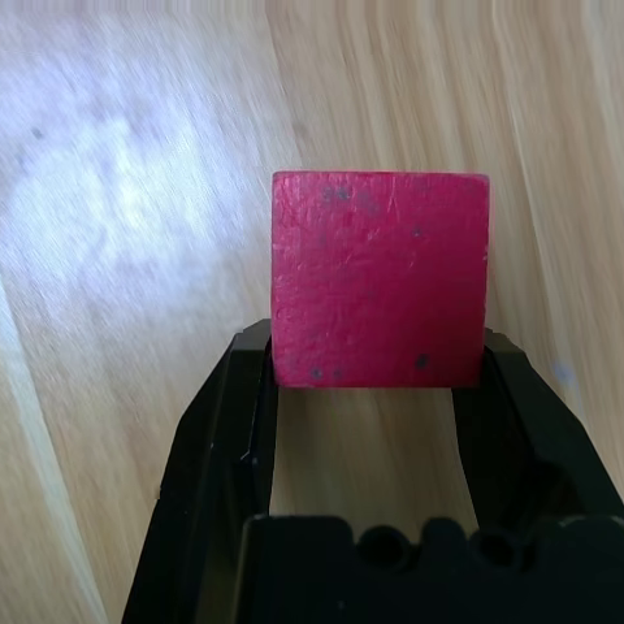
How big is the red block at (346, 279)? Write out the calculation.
Physical size: about 4.0 cm
Endpoints: (272, 279), (485, 279)
Size in pixels = 485 - 272 = 213 px
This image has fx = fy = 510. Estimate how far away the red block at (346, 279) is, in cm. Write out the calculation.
Distance from the camera = focal length * physical size / size in pixels = 510 * 4.0 / 213 = 9.6 cm
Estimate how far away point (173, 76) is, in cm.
13.2
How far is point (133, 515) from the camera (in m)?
0.135
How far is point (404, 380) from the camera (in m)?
0.098
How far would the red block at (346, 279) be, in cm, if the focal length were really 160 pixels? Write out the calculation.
Distance from the camera = focal length * physical size / size in pixels = 160 * 4.0 / 213 = 3.0 cm
